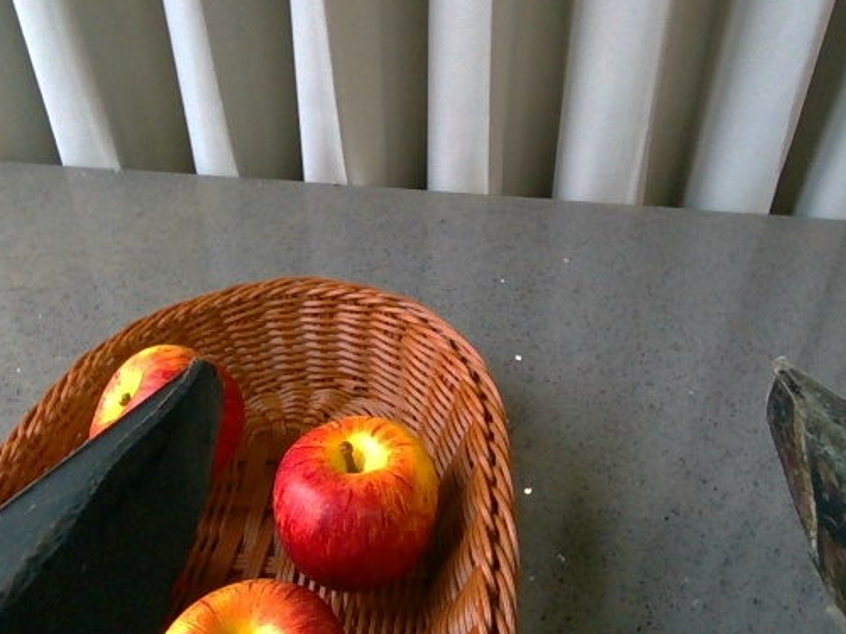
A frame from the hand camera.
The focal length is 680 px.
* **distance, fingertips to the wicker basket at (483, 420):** 23 centimetres
